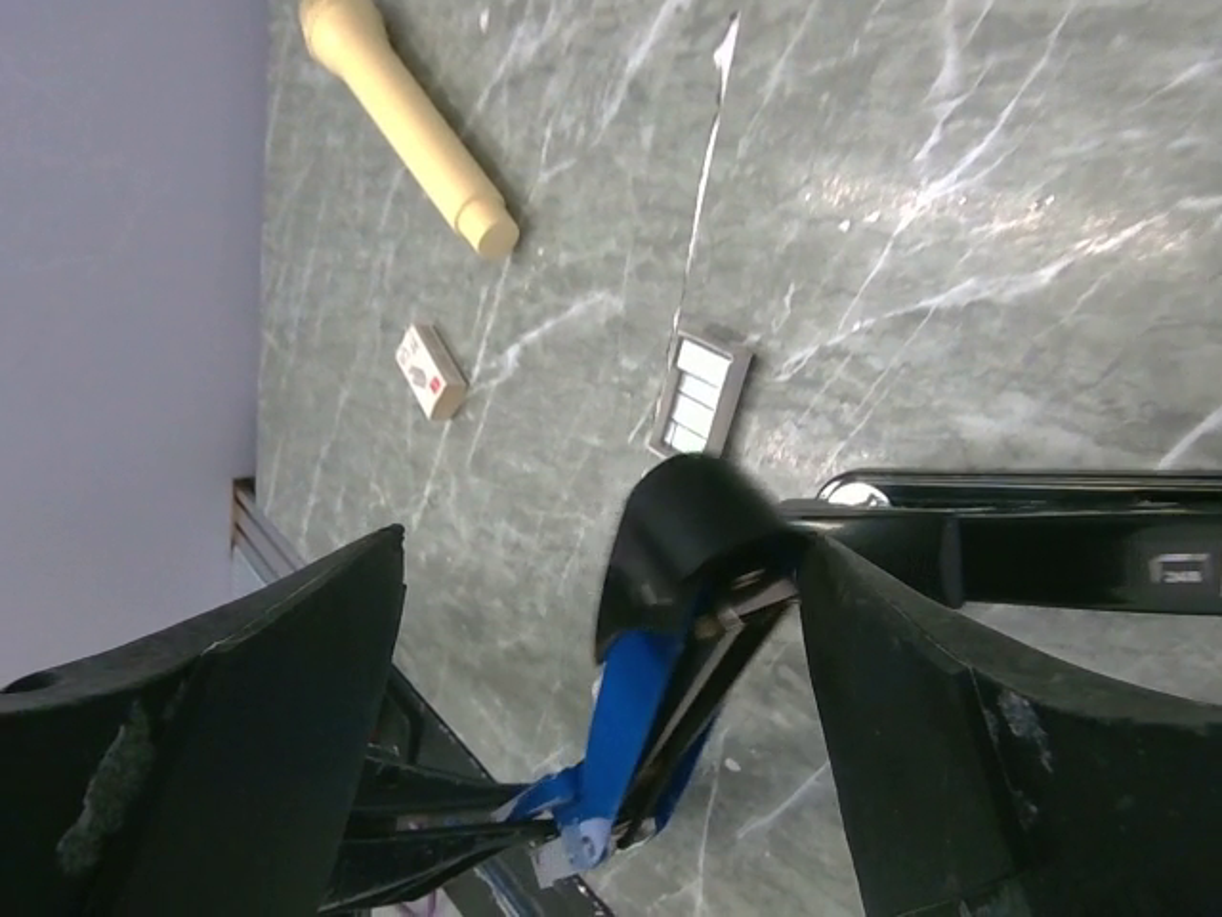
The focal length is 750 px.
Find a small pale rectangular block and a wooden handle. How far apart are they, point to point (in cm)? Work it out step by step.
Small pale rectangular block: pixel (430, 371), depth ≈ 44.6 cm
Wooden handle: pixel (468, 195), depth ≈ 38.4 cm
Offset in the image plane ≈ 9.0 cm
Depth offset = 44.6 - 38.4 = 6.2 cm
Straight-line distance = √(offset in the image plane² + depth offset²) = √(9.0² + 6.2²) = 10.9 cm
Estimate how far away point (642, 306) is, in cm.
34.0
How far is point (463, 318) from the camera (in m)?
0.446
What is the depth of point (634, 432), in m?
0.351
